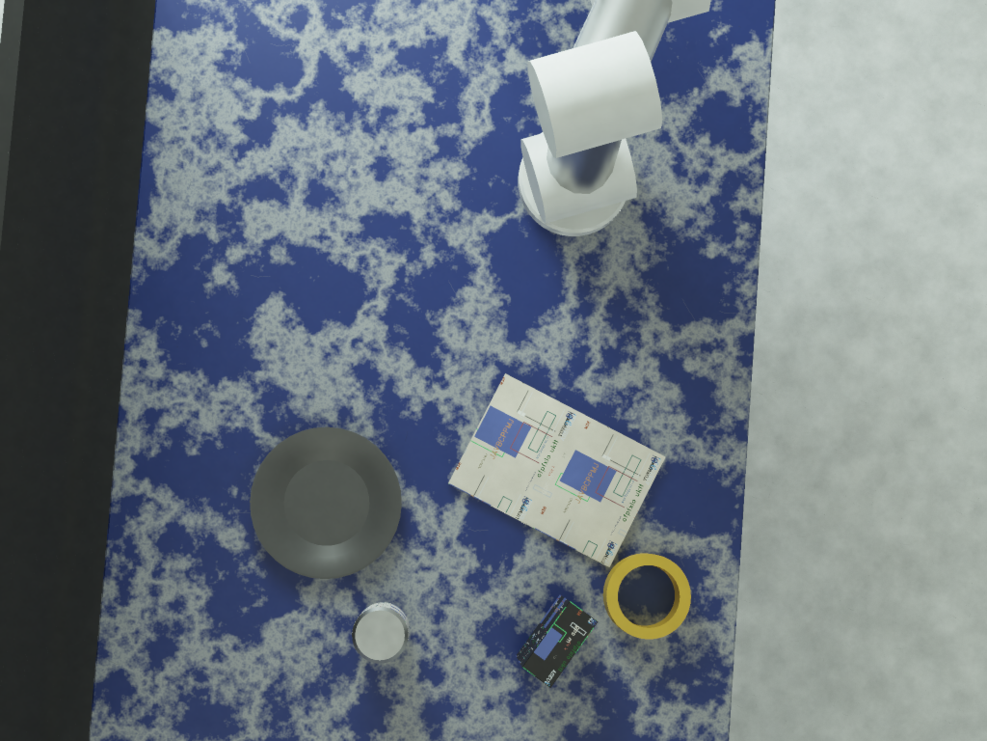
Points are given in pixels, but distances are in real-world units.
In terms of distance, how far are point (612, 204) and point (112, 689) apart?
85.3cm

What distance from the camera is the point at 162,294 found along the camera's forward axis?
232.8 cm

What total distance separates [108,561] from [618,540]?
2.070 ft

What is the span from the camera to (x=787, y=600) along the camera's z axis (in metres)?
2.964

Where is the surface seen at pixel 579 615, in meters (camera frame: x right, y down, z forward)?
(0.099, 0.280, 2.136)

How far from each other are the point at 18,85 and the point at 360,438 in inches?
25.16

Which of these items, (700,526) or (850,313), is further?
(850,313)

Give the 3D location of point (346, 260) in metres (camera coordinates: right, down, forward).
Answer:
(-0.184, -0.137, 2.338)

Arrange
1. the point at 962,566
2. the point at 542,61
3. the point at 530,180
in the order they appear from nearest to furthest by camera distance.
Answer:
the point at 542,61 → the point at 530,180 → the point at 962,566

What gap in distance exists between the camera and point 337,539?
2.306 metres

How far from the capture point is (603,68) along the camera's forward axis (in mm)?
1910

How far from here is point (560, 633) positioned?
84.01 inches

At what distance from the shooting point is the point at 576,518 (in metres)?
2.311

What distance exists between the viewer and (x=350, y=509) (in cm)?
230.9

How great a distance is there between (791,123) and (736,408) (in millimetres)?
841

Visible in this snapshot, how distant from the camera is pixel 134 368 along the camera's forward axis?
2319 millimetres

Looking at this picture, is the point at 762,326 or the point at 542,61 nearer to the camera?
the point at 542,61
